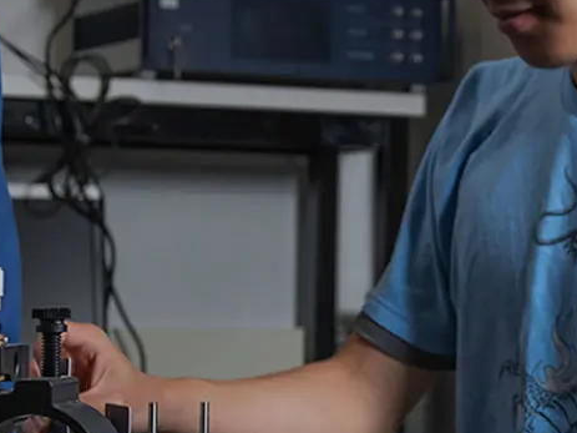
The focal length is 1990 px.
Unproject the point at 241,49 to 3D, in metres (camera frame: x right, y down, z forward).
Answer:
(-0.06, -0.23, 2.82)

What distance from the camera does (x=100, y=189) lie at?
122 inches

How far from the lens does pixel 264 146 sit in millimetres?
3050

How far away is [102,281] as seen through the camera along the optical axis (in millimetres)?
3215

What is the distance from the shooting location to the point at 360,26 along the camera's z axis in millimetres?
2840

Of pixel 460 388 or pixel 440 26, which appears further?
pixel 440 26

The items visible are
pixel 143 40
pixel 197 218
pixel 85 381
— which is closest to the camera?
pixel 85 381

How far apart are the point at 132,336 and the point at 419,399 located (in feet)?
3.72

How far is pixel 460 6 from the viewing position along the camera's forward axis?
3.02 metres

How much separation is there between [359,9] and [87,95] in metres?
0.40

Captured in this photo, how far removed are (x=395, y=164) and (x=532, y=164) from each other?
1498 mm

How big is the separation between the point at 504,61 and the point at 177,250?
148cm

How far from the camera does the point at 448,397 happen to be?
3.07m

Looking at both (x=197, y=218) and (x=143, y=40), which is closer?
(x=143, y=40)

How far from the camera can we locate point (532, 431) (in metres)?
1.62

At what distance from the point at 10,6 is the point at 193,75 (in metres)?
0.50

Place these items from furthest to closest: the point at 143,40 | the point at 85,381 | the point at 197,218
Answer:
the point at 197,218 → the point at 143,40 → the point at 85,381

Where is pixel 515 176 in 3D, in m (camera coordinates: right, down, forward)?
(0.19, -0.03, 1.69)

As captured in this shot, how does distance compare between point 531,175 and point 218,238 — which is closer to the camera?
point 531,175

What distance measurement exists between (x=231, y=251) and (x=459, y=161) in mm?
1577

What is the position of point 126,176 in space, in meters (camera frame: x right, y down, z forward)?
(-0.25, -0.06, 3.26)

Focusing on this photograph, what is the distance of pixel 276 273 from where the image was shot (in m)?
3.36

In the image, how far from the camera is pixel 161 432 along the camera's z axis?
1.89 metres
